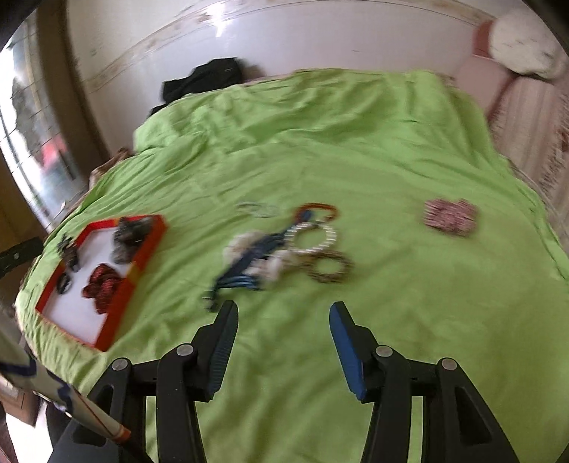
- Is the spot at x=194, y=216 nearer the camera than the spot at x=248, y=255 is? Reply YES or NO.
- NO
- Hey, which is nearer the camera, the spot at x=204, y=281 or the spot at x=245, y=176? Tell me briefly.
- The spot at x=204, y=281, it seems.
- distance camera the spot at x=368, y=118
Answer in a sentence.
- Its depth is about 0.482 m.
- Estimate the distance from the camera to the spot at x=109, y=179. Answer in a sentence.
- It's roughly 0.604 m from the lens.
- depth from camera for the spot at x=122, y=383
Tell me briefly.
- Somewhere near 0.049 m.
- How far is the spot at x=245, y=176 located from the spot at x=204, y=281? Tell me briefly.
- Straight line: 0.271 m.
